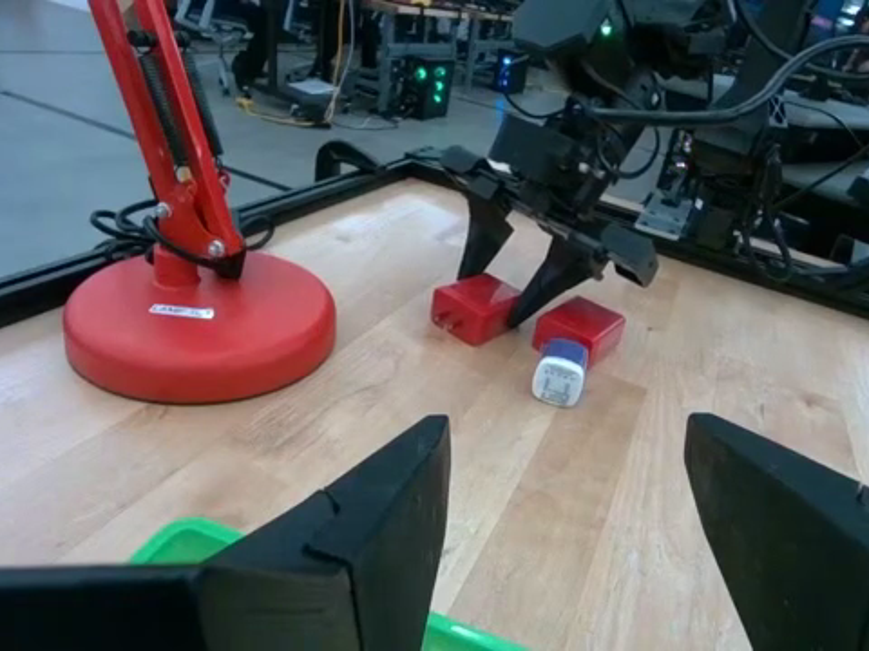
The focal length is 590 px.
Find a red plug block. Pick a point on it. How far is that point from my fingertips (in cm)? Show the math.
Where the fingertips would meet: at (566, 434), depth ≈ 11.0 cm
Red plug block: at (473, 304), depth ≈ 40.1 cm
Ahead = object depth − fingertip depth = 40.1 − 11.0 = 29.1 cm
Right of the fingertips ≈ -3.6 cm
Down from the fingertips ≈ -3.7 cm
Straight-line distance = √(ahead² + right² + down²) = √(29.1² + (-3.6)² + (-3.7)²) = 29.6 cm
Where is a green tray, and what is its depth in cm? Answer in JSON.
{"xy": [194, 536], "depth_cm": 17.4}
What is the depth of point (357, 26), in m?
4.520
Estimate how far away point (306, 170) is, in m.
3.240
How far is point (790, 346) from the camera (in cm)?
50.1
